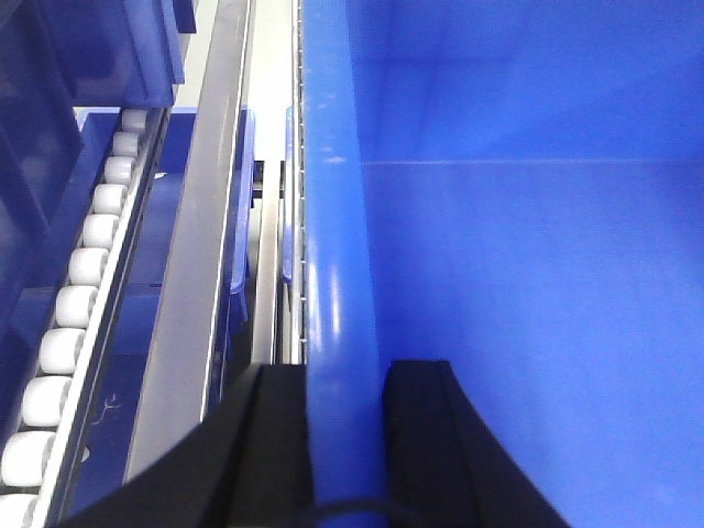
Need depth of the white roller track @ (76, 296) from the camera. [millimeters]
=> 384 mm.
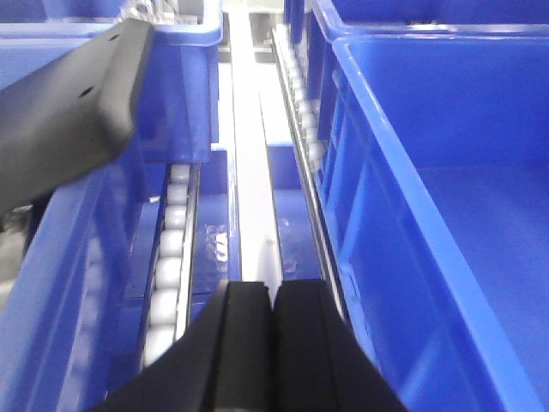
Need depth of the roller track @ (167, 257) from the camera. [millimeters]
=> 439 mm.
